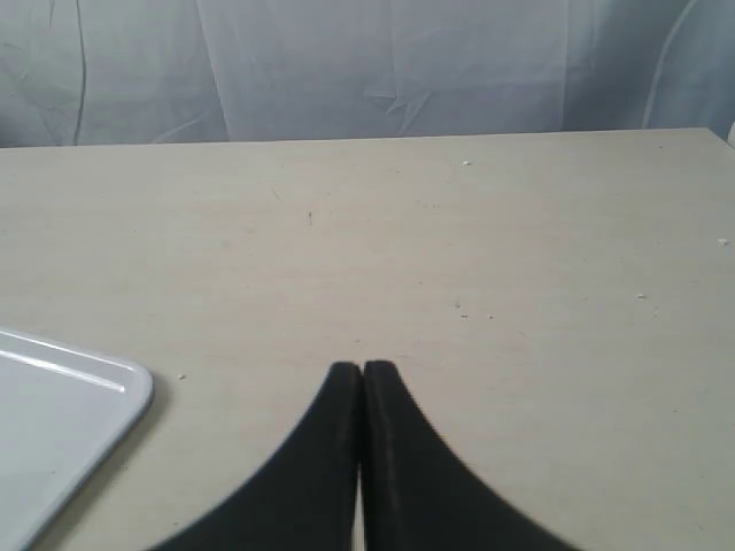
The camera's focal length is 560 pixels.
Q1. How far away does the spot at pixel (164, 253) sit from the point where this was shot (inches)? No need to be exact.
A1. approx. 19 inches

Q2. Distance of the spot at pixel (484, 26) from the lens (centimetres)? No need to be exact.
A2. approx. 74 centimetres

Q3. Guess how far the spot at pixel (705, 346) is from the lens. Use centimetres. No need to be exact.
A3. approx. 37 centimetres

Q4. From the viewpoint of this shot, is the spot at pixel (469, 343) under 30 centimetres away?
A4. no

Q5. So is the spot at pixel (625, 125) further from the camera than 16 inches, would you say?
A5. yes

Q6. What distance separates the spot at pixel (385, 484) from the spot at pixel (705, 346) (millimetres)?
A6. approx. 370 millimetres

